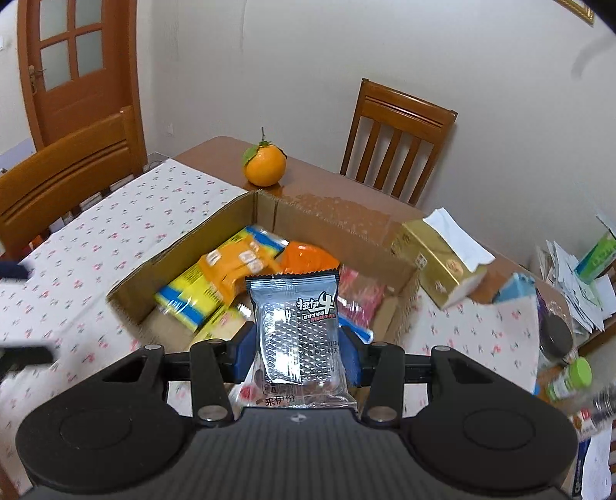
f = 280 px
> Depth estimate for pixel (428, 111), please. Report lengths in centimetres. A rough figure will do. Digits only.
87
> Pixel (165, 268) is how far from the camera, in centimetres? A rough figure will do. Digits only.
30
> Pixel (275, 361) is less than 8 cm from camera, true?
No.
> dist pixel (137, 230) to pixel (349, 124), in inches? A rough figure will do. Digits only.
40
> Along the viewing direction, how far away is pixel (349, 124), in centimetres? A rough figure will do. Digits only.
112
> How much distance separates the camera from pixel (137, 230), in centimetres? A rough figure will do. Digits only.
41
